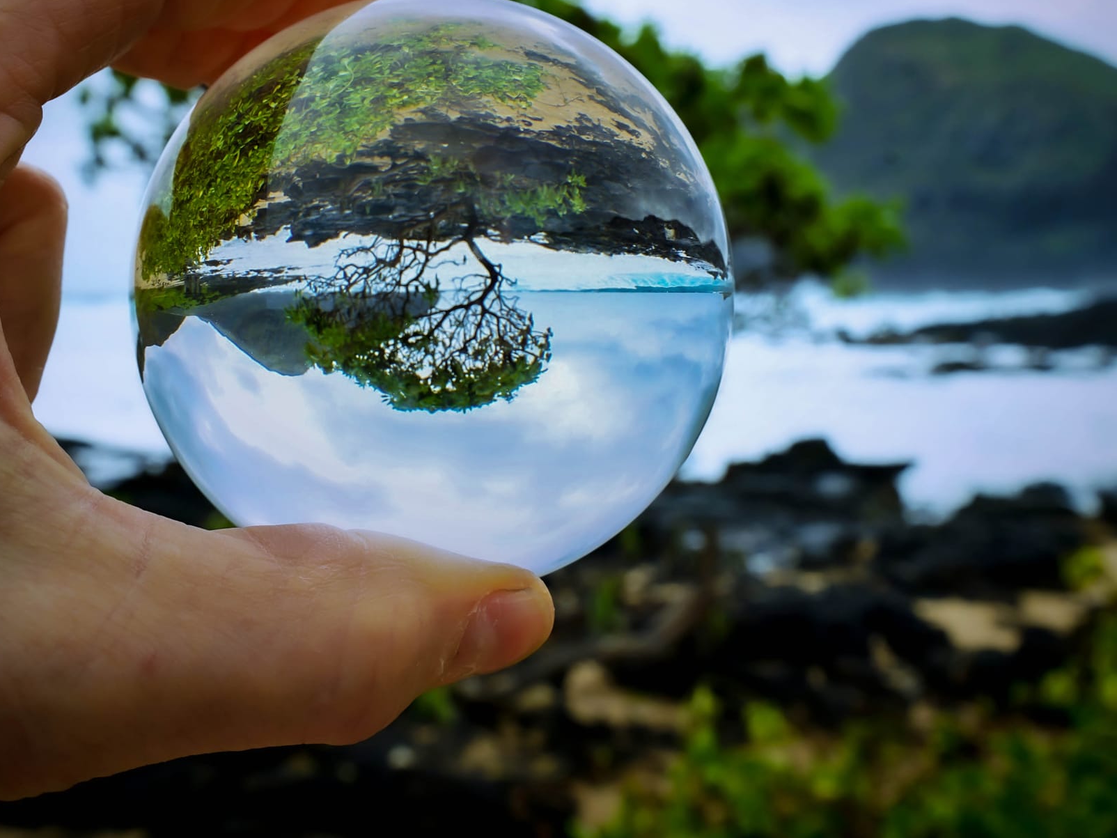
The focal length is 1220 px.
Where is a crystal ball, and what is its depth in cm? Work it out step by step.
Position in the image: (433, 280)
Edge pixels: (141, 230), (725, 330)
Size in the image = √((725 - 141)² + (330 - 230)²) = 592 px
Physical size ≈ 8.0 cm
Depth = focal length · physical size / size in the image = 1220 · 8.0 / 592 = 16.5 cm
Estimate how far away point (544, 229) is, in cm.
15.8
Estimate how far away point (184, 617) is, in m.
0.15
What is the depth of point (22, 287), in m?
0.23
